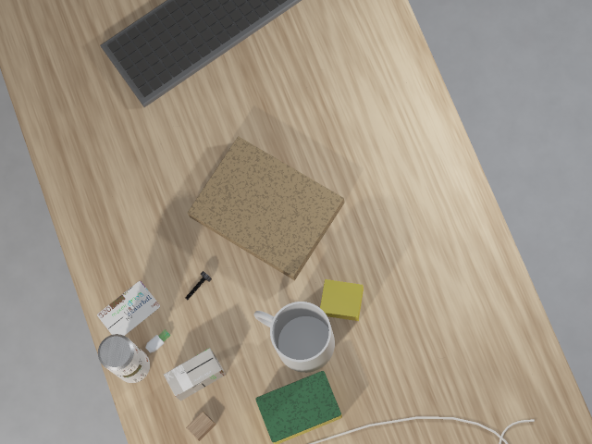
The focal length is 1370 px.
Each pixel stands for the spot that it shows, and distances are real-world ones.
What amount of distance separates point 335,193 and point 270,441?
391 millimetres

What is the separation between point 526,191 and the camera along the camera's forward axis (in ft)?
9.163

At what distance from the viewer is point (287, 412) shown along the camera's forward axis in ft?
6.620

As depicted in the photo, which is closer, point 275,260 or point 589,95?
point 275,260

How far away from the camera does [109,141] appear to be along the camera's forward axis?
7.188 ft

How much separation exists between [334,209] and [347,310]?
160mm

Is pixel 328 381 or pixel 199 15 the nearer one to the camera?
pixel 328 381

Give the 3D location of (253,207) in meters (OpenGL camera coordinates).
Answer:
(-0.065, 0.022, -2.113)

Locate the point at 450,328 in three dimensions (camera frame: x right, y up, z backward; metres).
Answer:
(0.233, -0.162, -2.068)

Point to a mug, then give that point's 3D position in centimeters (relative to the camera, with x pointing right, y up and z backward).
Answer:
(301, 336), at (0.8, -17.4, -208.0)

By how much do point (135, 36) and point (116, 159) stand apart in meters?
0.206

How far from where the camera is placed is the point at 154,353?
209.5cm

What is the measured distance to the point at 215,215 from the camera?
6.939ft

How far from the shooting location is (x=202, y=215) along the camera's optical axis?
6.943ft

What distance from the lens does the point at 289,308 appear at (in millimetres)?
2009

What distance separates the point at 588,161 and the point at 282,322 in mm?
1008

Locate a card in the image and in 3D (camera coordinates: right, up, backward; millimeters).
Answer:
(129, 310), at (-259, -137, -2116)

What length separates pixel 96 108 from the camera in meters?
2.208

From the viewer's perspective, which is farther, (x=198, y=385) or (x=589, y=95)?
(x=589, y=95)
